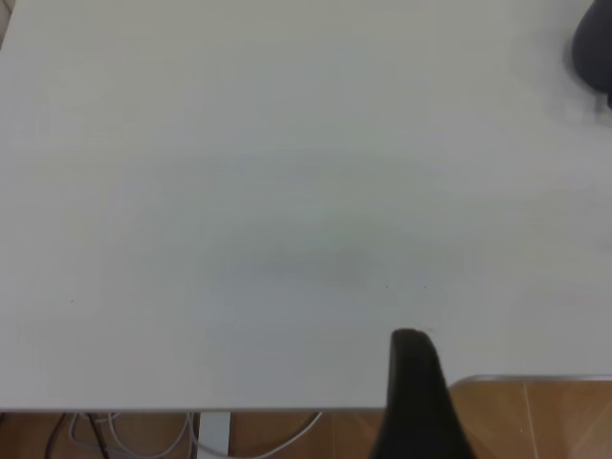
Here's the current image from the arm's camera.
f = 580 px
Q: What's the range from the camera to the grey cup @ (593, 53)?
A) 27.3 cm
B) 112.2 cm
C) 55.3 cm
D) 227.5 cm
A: C
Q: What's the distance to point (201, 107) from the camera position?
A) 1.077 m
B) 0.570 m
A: B
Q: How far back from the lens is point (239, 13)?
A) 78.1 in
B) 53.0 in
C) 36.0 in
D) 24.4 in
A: D
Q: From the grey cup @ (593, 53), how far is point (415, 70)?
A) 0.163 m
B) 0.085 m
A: A
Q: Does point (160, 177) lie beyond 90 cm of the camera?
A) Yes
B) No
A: B
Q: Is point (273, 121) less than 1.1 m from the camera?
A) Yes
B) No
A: A
